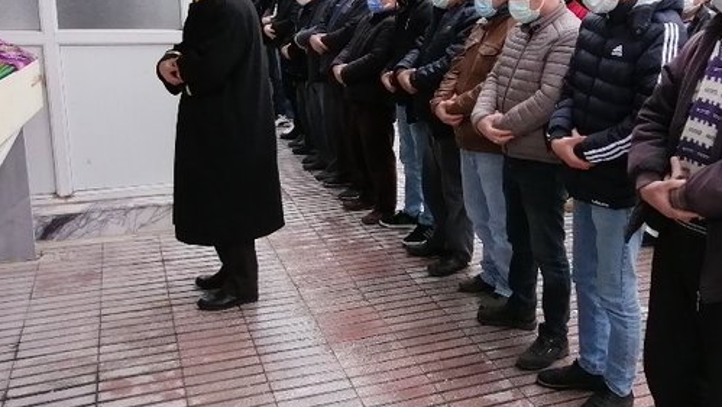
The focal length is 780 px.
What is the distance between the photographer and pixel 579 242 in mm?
3152

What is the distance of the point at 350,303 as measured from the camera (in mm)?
4308

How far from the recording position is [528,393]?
132 inches

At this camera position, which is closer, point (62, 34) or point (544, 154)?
point (544, 154)

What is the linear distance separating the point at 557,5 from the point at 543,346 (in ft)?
5.13

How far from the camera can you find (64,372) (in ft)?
11.9

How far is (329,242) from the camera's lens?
17.2ft

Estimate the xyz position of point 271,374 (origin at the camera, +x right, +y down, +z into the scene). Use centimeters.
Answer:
(-38, 75, 359)

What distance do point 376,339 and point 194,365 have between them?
0.85 metres

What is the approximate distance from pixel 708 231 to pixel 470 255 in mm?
2579

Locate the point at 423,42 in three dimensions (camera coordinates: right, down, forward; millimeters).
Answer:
(409, -1039, 4923)

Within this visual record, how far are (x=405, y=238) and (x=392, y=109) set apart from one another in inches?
36.1

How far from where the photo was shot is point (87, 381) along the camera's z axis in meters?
3.57

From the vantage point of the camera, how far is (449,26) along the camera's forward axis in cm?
459

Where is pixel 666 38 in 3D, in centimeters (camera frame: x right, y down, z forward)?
(115, -62, 278)

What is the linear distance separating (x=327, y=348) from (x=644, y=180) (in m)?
1.92

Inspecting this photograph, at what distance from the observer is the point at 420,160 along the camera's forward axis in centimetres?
521

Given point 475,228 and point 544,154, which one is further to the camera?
point 475,228

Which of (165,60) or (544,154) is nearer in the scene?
(544,154)

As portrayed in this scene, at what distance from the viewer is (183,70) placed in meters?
3.92

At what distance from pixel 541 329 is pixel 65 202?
3344 mm

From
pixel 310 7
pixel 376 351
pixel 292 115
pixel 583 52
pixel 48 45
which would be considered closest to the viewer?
pixel 583 52

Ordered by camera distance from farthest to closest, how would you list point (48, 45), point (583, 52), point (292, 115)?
point (292, 115), point (48, 45), point (583, 52)
